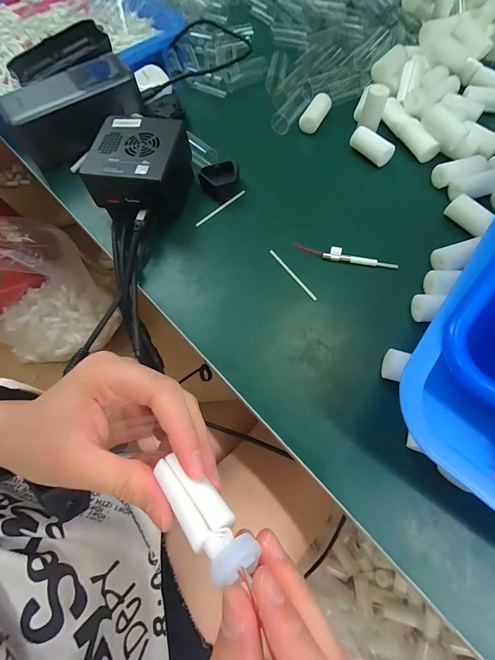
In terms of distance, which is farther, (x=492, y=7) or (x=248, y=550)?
(x=492, y=7)

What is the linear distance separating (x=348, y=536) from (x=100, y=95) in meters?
0.66

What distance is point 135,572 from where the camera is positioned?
0.28 meters

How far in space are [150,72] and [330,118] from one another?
0.20 metres

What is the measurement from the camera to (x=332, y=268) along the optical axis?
10.28 inches

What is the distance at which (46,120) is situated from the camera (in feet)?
0.96

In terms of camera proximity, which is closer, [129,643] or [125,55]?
[129,643]

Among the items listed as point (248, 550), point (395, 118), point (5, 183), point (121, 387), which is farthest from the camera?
point (5, 183)

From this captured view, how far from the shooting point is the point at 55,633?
0.765 ft

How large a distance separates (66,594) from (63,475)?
19.1 cm

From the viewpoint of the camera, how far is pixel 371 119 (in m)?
0.31

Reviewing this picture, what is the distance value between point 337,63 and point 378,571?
687 mm

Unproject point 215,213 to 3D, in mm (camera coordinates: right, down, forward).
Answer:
(-30, -110, 287)

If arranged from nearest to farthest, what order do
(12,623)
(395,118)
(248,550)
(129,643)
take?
(248,550)
(12,623)
(129,643)
(395,118)

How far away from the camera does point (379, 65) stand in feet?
1.06

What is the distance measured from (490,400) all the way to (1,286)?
1.09 meters

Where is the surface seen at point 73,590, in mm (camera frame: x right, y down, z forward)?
(-146, 218, 253)

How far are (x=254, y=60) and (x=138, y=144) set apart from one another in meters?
0.21

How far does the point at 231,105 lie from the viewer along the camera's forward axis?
0.37 meters

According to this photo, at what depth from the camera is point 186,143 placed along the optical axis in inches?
11.34

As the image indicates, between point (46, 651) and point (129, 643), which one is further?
point (129, 643)

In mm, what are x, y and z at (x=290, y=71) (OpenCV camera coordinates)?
(50, -298, 350)

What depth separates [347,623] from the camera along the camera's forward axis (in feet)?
1.44
